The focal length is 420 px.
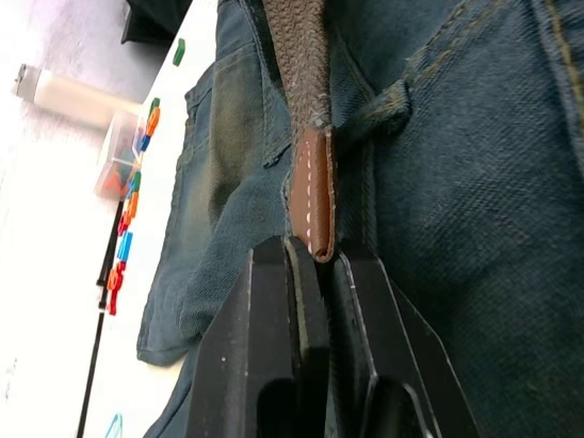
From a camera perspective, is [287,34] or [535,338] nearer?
[535,338]

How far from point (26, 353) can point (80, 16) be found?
66.6 cm

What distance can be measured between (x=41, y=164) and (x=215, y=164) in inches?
22.84

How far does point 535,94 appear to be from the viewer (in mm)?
80

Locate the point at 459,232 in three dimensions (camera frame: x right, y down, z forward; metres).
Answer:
(0.036, 0.003, 0.089)

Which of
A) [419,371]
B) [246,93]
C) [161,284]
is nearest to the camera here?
[419,371]

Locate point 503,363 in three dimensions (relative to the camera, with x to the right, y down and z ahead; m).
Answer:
(0.040, 0.028, 0.079)

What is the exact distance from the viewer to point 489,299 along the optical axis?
83mm

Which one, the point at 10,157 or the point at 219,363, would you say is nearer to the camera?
the point at 219,363

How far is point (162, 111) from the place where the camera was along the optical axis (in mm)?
673

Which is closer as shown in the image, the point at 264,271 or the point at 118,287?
the point at 264,271

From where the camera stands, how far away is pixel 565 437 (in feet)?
0.226

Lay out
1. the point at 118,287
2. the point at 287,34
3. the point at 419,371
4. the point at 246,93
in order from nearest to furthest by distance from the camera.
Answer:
the point at 419,371 < the point at 287,34 < the point at 246,93 < the point at 118,287

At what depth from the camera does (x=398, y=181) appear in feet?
0.355

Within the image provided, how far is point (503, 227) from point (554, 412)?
3.4 centimetres

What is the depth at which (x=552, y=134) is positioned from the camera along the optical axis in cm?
7.6

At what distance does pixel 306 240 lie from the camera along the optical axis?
0.083 m

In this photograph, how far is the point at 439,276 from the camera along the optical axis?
0.303 ft

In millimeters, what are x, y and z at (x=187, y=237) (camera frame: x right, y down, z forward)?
(-85, 15, 340)

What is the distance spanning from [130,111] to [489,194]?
0.758 meters

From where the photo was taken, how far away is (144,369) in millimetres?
388

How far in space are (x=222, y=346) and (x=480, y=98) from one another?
0.243ft

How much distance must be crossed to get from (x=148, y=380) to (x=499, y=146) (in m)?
0.363
